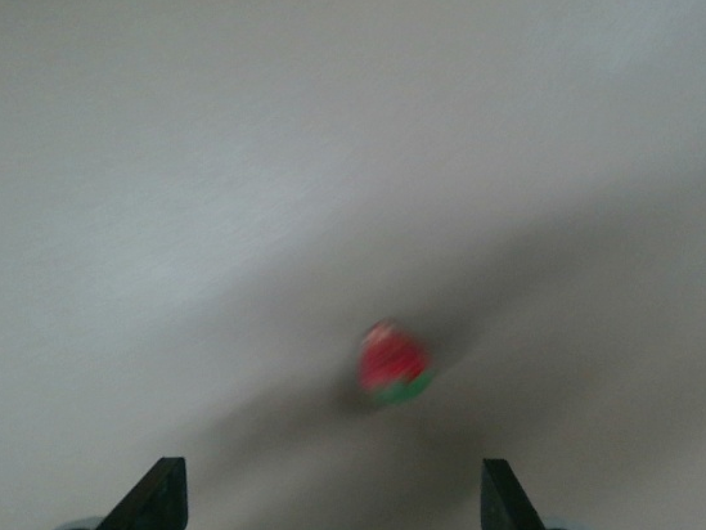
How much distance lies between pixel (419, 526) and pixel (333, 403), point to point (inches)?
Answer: Approx. 3.1 in.
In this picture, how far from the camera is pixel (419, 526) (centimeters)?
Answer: Approx. 24.8 cm.
